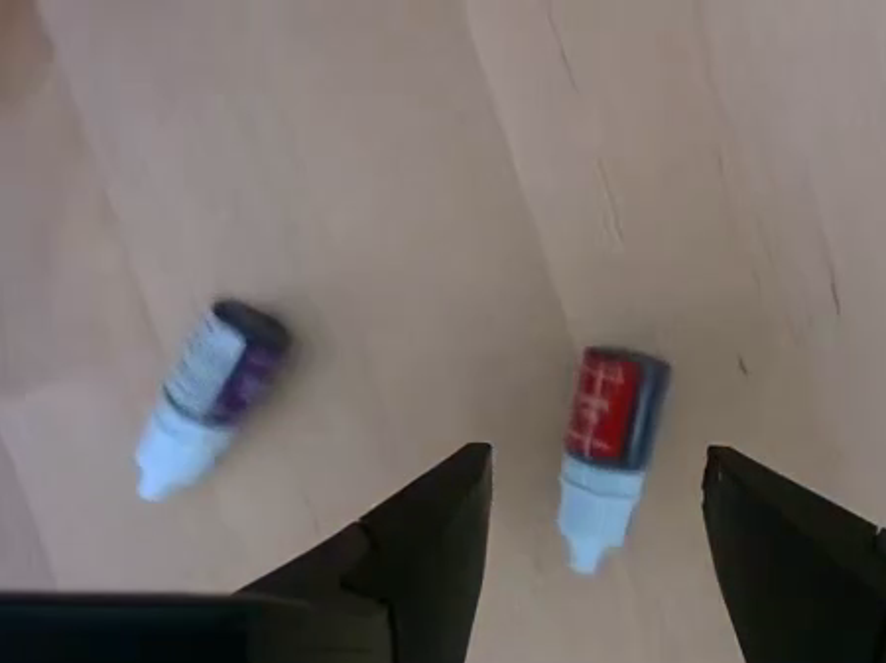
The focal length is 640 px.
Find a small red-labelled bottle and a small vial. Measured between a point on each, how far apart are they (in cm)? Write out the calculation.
Small red-labelled bottle: pixel (623, 376), depth ≈ 13.4 cm
Small vial: pixel (221, 376), depth ≈ 13.9 cm
Difference in the image plane ≈ 8.7 cm
Depth difference = 13.9 − 13.4 = 0.5 cm
Distance = √(difference in the image plane² + depth difference²) = √(8.7² + 0.5²) = 8.7 cm
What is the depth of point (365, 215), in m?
0.150
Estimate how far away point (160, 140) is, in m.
0.152
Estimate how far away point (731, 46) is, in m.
0.142
